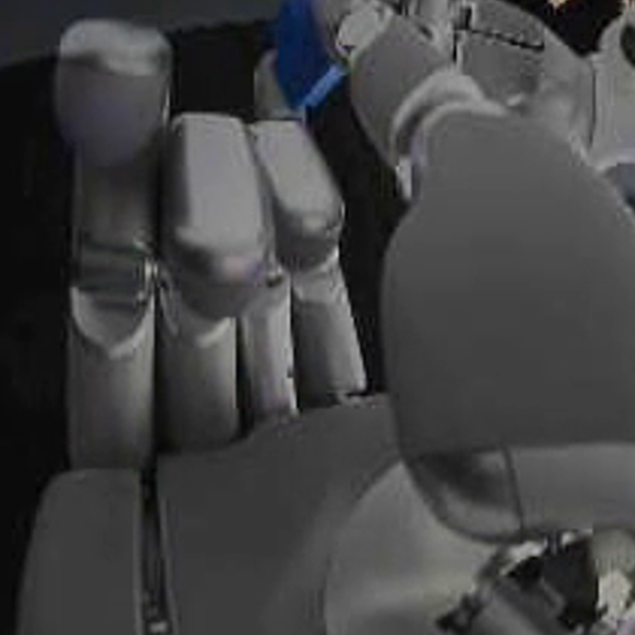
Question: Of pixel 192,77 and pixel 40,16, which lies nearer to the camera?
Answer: pixel 40,16

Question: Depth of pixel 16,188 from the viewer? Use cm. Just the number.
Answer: 44.3

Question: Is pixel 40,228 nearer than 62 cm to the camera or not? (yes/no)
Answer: Yes.

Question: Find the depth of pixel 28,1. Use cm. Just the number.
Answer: 19.4

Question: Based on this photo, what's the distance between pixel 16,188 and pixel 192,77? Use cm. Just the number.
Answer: 35.6

